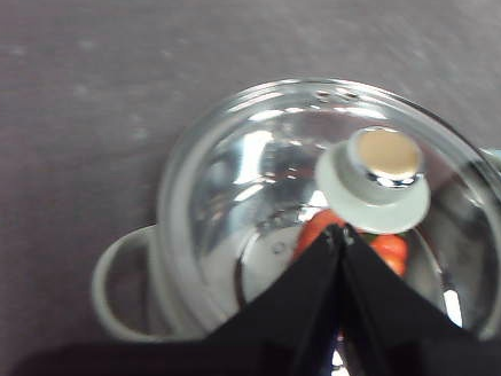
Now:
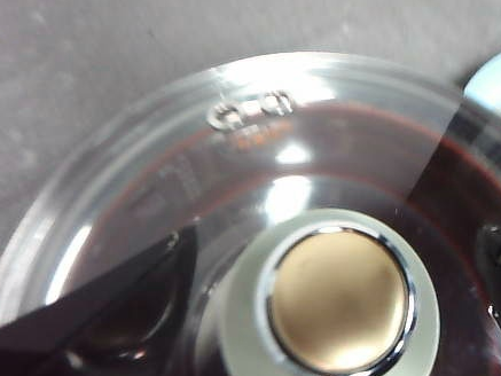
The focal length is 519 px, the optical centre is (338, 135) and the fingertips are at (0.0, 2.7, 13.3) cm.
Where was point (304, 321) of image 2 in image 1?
[375, 158]
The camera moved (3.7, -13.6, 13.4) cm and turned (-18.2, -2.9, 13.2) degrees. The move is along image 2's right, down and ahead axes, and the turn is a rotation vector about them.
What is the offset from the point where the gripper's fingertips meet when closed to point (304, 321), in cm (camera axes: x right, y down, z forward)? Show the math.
In image 1: (375, 158)
Lens distortion: small
Without the rotation = (375, 158) rotated by (18.2, 2.9, -13.2) degrees = (388, -22)
Disparity in y = -22 - 321 = -343 px
Pixels from centre = -22 - 135 = -157 px
Depth = (focal length * move down - pixels from centre * move ahead) / disparity = (519 * (-13.6) - (-157) * 13.4) / (-343) = (-7058.4 - (-2103.8)) / (-343) = -4954.6 / (-343) = 14.4 cm
Right of the camera = (x - centre x) * depth / focal length = (304 - 338) * 14.4 / 519 = -0.9 cm
Down from the camera = (y - centre y) * depth / focal length = (321 - 135) * 14.4 / 519 = 5.2 cm
From the fingertips = (right, down, depth) - fingertips = (-0.9, 5.2, 14.4) - (0.0, 2.7, 13.3) = (-0.9, 2.5, 1.1) cm
Between the fingers? no
